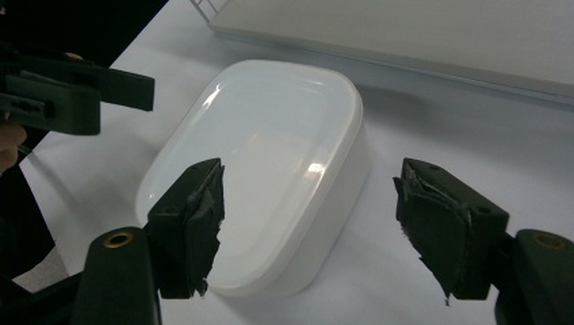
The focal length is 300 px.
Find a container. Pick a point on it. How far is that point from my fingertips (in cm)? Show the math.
Where the fingertips would meet: at (309, 179), depth ≈ 11.2 cm
Container: at (264, 168), depth ≈ 14.6 cm
Forward = object depth − fingertip depth = 14.6 − 11.2 = 3.4 cm
Right of the fingertips ≈ -2.0 cm
Down from the fingertips ≈ -0.3 cm
Total distance = √(forward² + right² + down²) = √(3.4² + (-2.0)² + (-0.3)²) = 4.0 cm
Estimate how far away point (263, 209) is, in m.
0.136
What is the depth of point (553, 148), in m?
0.153
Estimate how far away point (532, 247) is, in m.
0.060
